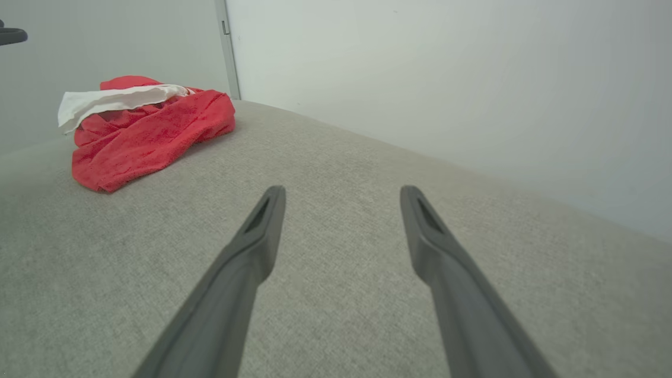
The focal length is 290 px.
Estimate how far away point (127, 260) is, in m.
0.20
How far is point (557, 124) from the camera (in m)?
0.42
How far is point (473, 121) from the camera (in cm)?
49.7
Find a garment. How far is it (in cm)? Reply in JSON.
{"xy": [130, 141], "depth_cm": 30.9}
